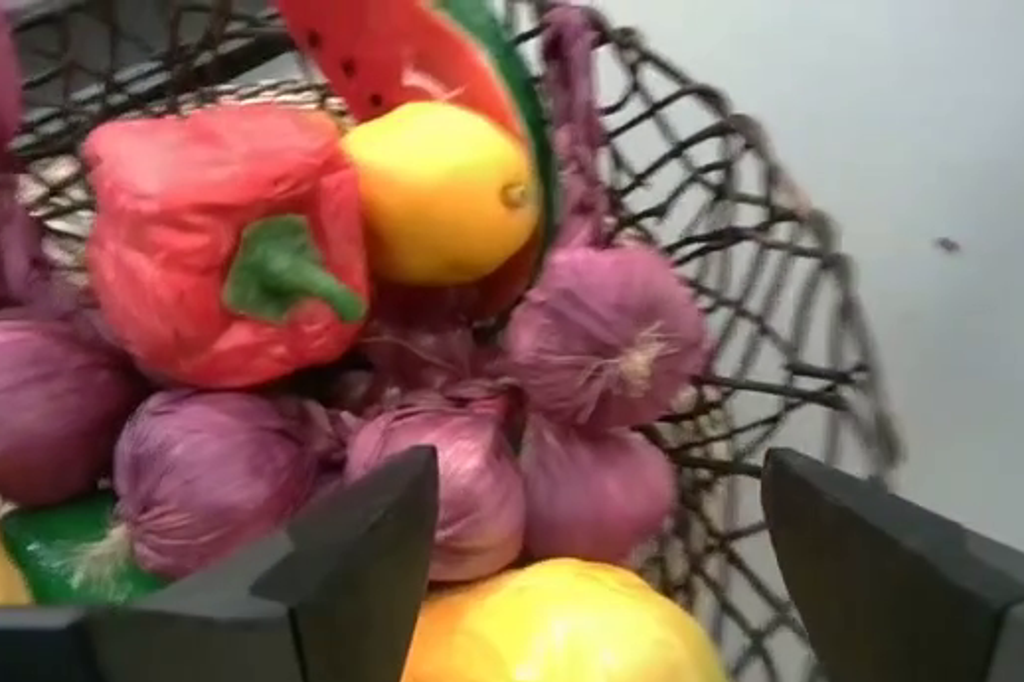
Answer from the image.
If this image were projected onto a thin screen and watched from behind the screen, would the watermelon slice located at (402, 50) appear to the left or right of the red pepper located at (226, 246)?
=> Left.
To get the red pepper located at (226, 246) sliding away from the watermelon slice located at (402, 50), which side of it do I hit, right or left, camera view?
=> Right.
